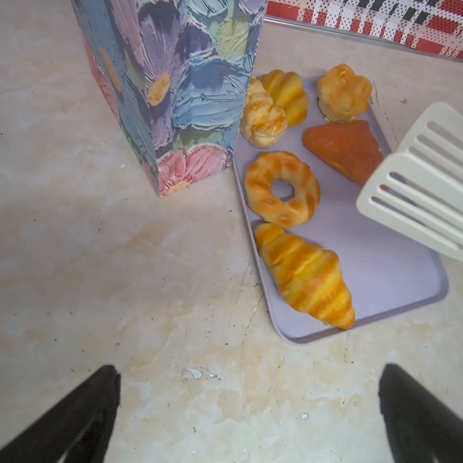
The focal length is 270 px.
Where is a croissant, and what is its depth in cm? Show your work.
Location: (302, 265)
Endpoints: (290, 305), (318, 245)
Apparent size = √((318 - 290)² + (305 - 245)²) = 66 px
True size ≈ 7.2 cm
Depth = focal length · true size / apparent size = 270 · 7.2 / 66 = 29.5 cm
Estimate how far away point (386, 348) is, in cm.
33.6
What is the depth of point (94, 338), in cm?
27.2
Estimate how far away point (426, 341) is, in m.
0.351
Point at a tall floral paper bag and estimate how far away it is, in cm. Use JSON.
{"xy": [169, 45], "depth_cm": 18.6}
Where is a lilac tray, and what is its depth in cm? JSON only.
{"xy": [395, 277], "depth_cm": 37.1}
